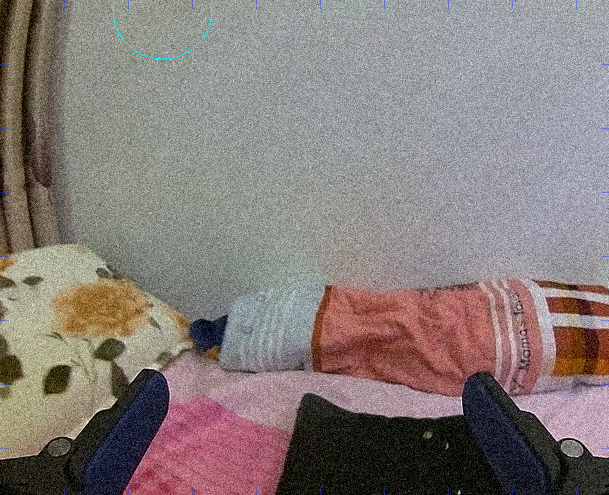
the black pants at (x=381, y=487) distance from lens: 27.3 cm
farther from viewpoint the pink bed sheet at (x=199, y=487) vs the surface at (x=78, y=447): the pink bed sheet at (x=199, y=487)
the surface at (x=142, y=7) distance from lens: 59.8 cm
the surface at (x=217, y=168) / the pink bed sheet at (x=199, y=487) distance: 54.1 cm
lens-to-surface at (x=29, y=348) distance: 35.8 cm
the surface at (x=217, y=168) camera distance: 65.0 cm
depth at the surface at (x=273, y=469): 33.7 cm
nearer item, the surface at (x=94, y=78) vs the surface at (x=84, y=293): the surface at (x=84, y=293)
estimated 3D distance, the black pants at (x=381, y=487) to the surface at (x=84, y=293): 53.4 cm
